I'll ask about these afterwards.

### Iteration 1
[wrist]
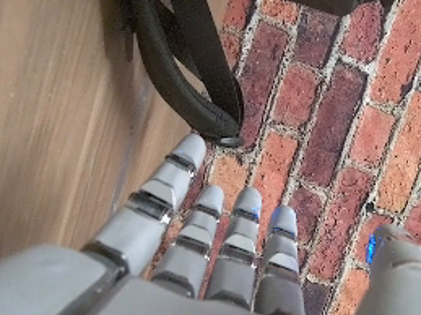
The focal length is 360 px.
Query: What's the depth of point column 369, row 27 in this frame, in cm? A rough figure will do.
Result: Around 58 cm.
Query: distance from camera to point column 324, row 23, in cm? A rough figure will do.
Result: Around 59 cm.

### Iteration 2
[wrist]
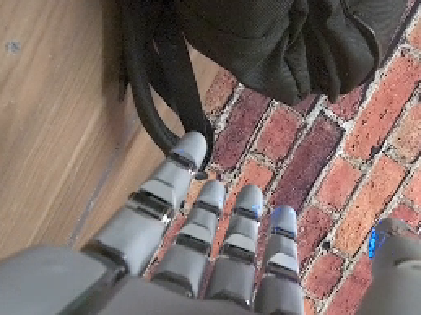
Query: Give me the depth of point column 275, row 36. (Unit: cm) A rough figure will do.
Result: The camera is 24 cm from point column 275, row 36.
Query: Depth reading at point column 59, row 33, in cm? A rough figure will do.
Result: About 25 cm from the camera.
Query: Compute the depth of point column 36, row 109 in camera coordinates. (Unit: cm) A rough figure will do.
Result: Approximately 26 cm.
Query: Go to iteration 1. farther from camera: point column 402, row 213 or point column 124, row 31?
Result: Point column 402, row 213 is farther.

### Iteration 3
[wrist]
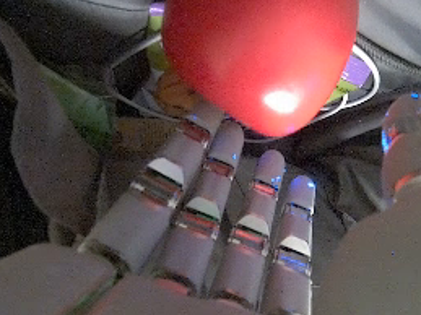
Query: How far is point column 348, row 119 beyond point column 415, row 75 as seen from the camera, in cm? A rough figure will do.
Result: by 7 cm

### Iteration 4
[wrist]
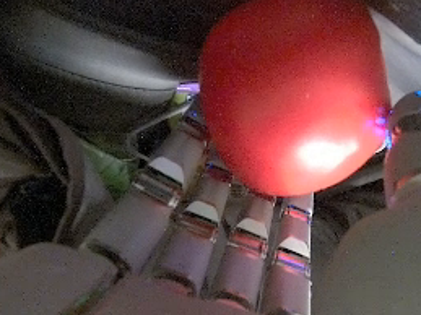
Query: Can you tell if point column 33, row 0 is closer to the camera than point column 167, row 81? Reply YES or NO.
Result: YES
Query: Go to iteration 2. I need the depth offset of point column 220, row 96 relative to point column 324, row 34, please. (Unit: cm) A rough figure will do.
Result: Something like 41 cm.
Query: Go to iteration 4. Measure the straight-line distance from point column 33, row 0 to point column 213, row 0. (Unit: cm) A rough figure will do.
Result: My estimate is 7 cm.

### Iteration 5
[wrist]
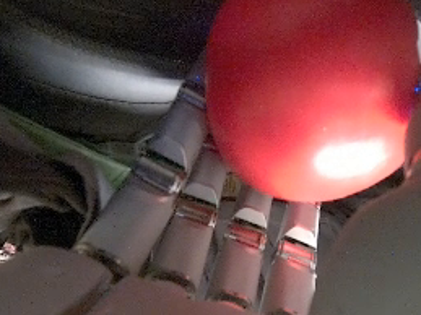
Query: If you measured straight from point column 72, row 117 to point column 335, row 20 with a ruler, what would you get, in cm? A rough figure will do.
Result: About 16 cm apart.
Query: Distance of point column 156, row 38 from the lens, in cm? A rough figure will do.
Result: About 15 cm from the camera.
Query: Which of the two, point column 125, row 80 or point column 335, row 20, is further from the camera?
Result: Point column 125, row 80, it's more distant.
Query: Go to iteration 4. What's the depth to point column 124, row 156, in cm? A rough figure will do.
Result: Roughly 27 cm.

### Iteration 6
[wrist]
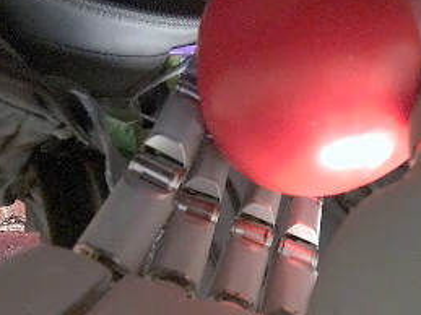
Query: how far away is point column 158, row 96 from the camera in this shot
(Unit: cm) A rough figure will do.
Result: Somewhere near 30 cm.
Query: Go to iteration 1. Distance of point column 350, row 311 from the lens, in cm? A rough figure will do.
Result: Approximately 60 cm.
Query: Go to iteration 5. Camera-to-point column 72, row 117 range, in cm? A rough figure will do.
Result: About 22 cm from the camera.
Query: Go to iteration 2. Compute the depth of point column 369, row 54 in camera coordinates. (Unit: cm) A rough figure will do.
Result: Roughly 29 cm from the viewpoint.
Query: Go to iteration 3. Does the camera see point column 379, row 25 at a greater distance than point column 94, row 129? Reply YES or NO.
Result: NO
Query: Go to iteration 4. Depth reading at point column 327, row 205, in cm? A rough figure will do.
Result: 33 cm.
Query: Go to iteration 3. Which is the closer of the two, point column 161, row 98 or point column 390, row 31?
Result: Point column 390, row 31 sits closer.
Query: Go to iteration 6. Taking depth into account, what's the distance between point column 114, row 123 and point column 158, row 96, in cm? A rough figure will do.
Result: About 4 cm apart.
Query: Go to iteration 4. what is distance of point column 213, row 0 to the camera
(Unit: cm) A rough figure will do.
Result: Roughly 14 cm.
